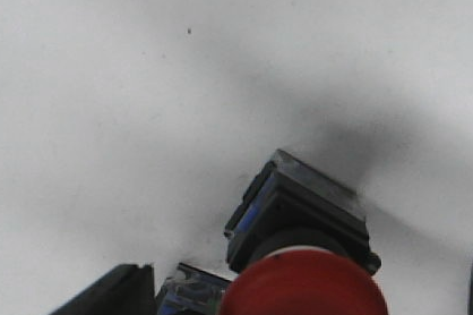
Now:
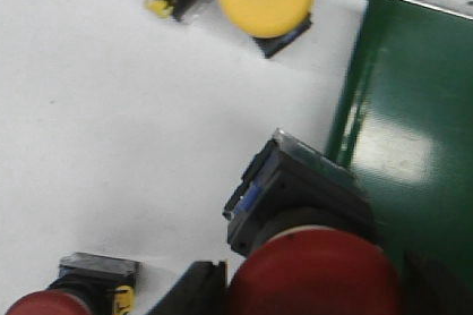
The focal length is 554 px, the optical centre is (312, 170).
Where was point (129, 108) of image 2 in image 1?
[307, 68]
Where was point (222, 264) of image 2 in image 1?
on the gripper
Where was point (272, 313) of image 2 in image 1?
moved
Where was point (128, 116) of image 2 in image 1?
[302, 80]
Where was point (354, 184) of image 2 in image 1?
moved
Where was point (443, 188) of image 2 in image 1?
out of view
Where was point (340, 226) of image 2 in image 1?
on the gripper
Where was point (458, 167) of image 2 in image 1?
out of view
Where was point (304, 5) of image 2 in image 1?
out of view
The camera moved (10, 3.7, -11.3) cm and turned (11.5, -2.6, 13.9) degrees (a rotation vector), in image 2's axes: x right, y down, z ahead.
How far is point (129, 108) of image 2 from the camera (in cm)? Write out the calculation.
Same point in image 1: (307, 68)
Lens distortion: small
Without the rotation = (307, 68) rotated by (-11.5, 2.6, -13.9) degrees = (321, 180)
Parallax in x = 321 - 129 = 192 px
Pixels from centre = 321 - 312 = 9 px
Depth = (focal length * move right - pixels from centre * move ahead) / parallax = (554 * 10 - 9 * (-11.3)) / 192 = (5540 - (-101.7)) / 192 = 5641.7 / 192 = 29.4 cm
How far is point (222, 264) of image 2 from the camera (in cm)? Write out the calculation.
Same point in image 1: it moves with the camera, so can't triangulate
Estimated depth ~ 12.1 cm
